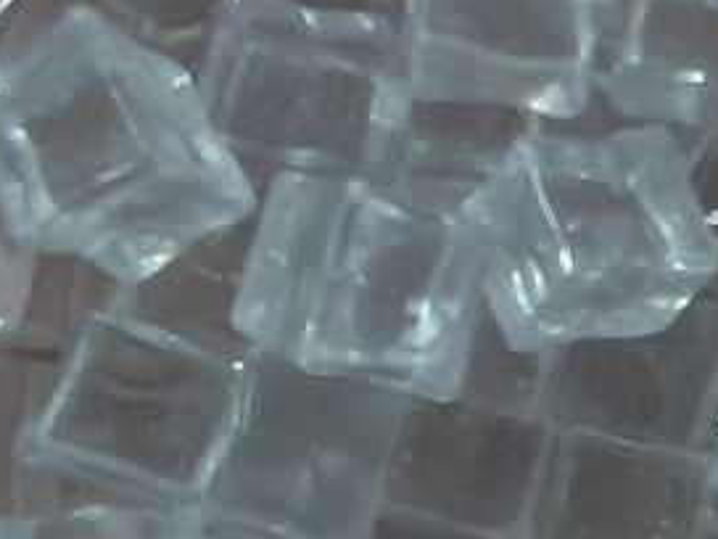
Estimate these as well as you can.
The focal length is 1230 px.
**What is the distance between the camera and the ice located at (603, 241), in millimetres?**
150 millimetres.

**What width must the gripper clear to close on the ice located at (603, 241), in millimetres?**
26 millimetres.

